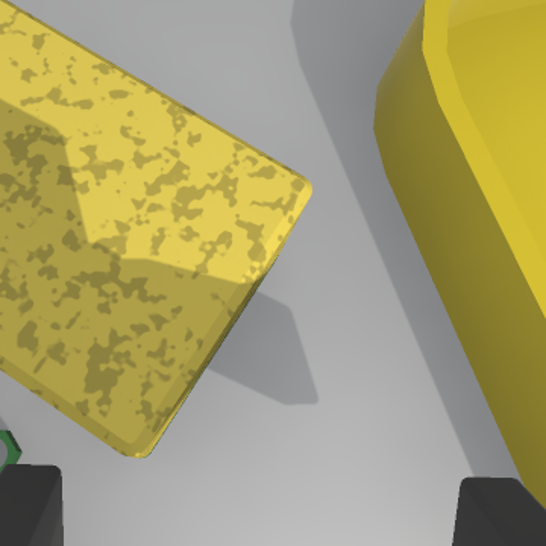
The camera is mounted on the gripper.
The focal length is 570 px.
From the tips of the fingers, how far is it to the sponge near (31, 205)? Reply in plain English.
It's 6.6 cm.

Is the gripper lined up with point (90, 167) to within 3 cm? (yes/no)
No.

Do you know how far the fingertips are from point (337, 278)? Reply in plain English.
My estimate: 6.7 cm.

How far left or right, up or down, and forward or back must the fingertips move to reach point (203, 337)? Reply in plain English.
0.9 cm left, 2.8 cm up and 0.9 cm forward, gripper frame.

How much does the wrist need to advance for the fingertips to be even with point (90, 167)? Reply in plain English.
Roughly 2.4 cm ahead of the tips.

